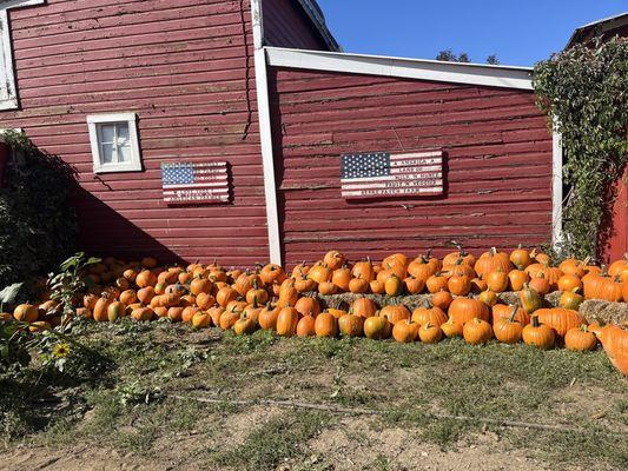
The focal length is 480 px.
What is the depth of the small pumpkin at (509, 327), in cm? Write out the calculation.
Opposite edges: (513, 305), (513, 343)
Actual span ≈ 36.1 cm
Apparent span = 343 − 305 = 38 px
Distance = focal length × actual span / apparent span = 480 × 36.1 / 38 = 456.0 cm
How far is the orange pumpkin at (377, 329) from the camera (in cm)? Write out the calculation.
Opposite edges: (363, 327), (391, 327)
Actual span ≈ 29.8 cm
Apparent span = 391 − 363 = 28 px
Distance = focal length × actual span / apparent span = 480 × 29.8 / 28 = 510.9 cm
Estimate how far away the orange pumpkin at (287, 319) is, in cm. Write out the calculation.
Opposite edges: (287, 306), (287, 336)
Actual span ≈ 32.4 cm
Apparent span = 336 − 306 = 30 px
Distance = focal length × actual span / apparent span = 480 × 32.4 / 30 = 518.4 cm
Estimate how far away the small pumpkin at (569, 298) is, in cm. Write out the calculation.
Opposite edges: (559, 298), (583, 298)
Actual span ≈ 25.0 cm
Apparent span = 583 − 559 = 24 px
Distance = focal length × actual span / apparent span = 480 × 25.0 / 24 = 500.0 cm
